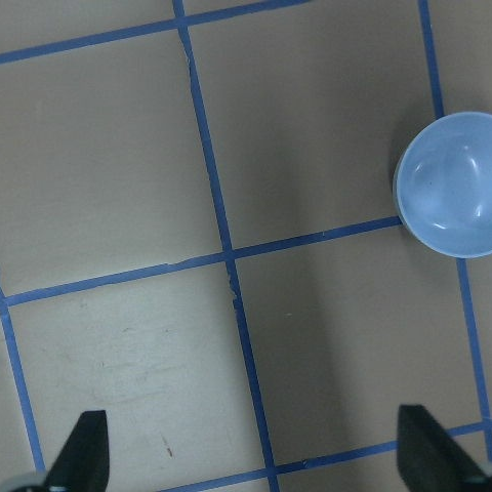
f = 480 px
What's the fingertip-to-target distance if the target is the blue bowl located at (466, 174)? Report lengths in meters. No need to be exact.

0.43 m

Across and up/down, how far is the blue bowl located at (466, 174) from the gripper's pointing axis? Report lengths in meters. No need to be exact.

right: 0.24 m / up: 0.09 m

